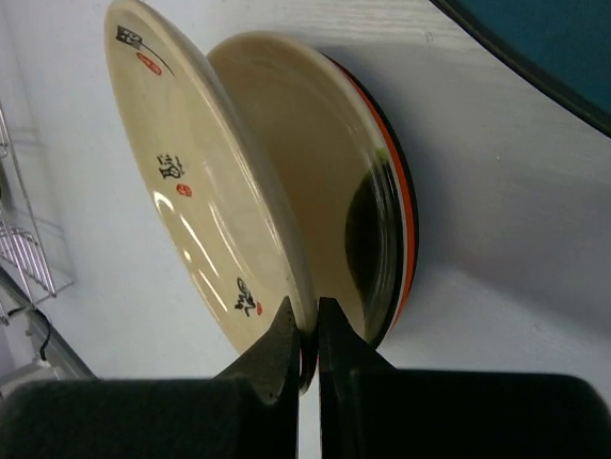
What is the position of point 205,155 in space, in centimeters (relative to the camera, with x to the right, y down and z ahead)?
(-4.3, -3.1, 18.0)

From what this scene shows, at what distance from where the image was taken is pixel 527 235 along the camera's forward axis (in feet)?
0.47

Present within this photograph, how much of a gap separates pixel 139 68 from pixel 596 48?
0.490 feet

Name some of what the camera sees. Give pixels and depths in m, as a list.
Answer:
- orange-rimmed plate [402,211]: 0.137 m
- cream plate [196,185]: 0.195 m

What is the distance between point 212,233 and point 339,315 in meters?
0.10

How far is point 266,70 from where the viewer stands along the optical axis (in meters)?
0.17

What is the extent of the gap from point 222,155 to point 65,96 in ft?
0.90

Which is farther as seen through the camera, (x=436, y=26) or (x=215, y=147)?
(x=215, y=147)

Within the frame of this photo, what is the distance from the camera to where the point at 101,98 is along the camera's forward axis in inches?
12.70

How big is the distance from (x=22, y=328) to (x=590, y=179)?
877mm

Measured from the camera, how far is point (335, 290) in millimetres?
181

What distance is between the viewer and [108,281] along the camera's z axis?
1.383 ft

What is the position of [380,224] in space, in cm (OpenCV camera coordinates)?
(2.6, -0.2, 14.7)

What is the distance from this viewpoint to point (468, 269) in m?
0.16

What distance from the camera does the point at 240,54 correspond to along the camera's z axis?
0.572 feet

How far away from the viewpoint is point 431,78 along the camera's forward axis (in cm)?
15.1

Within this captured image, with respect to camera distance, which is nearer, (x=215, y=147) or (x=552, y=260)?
(x=552, y=260)

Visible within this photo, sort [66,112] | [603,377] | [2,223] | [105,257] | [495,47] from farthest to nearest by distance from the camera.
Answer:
[2,223] > [105,257] > [66,112] > [603,377] > [495,47]
